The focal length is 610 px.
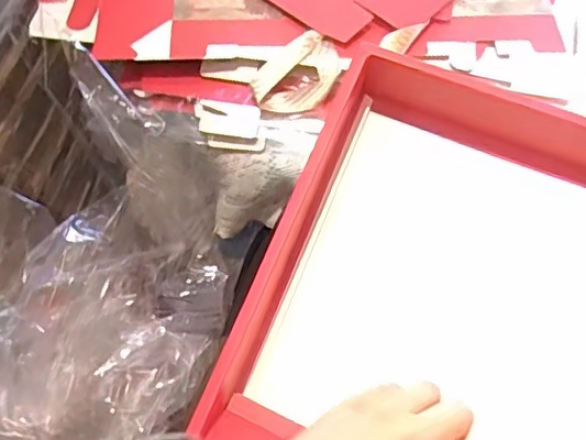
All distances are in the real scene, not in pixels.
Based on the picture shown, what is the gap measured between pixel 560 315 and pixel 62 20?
1.626 ft

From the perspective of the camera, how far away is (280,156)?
52.3 centimetres

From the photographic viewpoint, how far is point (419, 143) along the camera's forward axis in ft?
1.74

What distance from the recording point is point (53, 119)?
2.051ft

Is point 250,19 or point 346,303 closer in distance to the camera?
point 346,303

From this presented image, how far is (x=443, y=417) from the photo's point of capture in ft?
1.20

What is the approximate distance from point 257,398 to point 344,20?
12.97 inches

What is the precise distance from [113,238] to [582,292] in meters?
0.39

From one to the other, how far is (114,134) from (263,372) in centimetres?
22.8

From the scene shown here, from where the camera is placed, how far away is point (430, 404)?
376 millimetres

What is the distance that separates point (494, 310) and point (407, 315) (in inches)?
2.86

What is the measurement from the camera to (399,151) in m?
0.52

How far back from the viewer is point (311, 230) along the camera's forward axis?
48.7 cm

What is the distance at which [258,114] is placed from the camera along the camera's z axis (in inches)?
20.53

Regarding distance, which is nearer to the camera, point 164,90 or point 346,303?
point 346,303

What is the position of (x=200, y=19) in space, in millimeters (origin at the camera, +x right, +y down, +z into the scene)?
(-83, -180, 548)

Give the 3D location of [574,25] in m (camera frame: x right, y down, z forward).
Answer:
(0.260, -0.179, 0.565)

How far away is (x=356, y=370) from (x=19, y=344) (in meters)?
0.26

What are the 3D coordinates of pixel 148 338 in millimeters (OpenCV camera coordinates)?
(-121, 100, 515)

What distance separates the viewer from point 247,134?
52.4 cm
